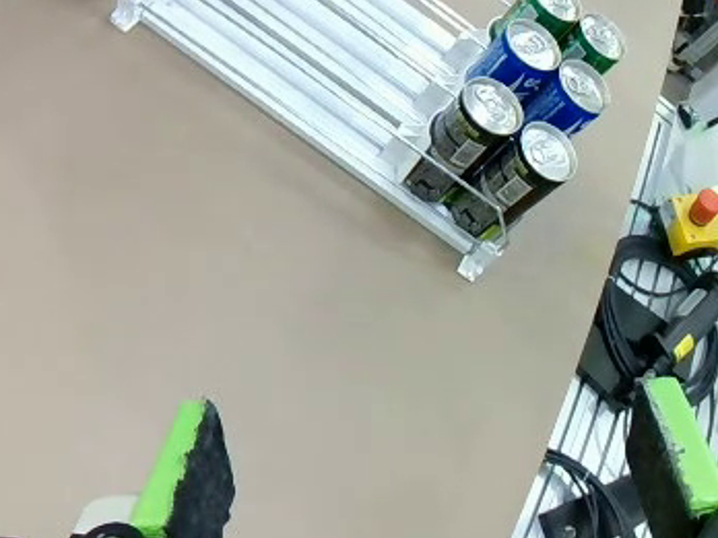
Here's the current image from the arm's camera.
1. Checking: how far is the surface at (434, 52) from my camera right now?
70.9 cm
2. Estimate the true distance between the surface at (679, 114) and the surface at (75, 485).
106.4 cm
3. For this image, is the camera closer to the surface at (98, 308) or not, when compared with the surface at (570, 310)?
yes
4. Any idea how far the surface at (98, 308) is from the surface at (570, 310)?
40.8 cm
